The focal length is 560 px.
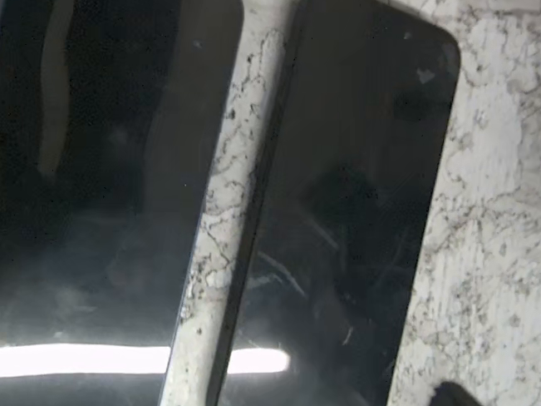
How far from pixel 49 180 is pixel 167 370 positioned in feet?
0.218

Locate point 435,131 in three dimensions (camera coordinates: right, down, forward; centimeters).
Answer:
(5.9, -2.6, 21.7)

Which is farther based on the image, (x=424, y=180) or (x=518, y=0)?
(x=518, y=0)

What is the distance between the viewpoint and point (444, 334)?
0.251 meters

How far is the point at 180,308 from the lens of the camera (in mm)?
175

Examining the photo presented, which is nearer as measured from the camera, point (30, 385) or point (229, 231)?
point (30, 385)

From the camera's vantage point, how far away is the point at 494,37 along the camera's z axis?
0.795 feet

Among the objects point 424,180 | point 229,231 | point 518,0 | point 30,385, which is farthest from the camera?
point 518,0

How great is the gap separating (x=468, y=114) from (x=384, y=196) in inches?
2.34

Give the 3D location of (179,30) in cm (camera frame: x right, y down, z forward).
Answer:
(-2.6, -4.7, 15.7)

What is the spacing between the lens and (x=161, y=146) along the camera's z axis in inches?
6.34

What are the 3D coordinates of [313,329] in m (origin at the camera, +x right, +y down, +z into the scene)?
(0.013, 0.038, 0.204)

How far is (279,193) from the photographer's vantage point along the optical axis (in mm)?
186

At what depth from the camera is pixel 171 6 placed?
6.06 inches

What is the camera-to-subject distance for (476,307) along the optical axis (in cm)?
25.9

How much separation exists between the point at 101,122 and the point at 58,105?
0.043 feet

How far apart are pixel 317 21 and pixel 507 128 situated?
0.112 metres

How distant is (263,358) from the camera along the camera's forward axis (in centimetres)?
19.5

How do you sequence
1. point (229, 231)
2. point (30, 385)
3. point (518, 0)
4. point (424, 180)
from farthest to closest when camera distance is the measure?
point (518, 0) → point (424, 180) → point (229, 231) → point (30, 385)

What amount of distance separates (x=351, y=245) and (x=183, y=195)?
0.067 m

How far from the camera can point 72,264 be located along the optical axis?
0.505 feet

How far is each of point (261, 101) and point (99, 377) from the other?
0.310 feet
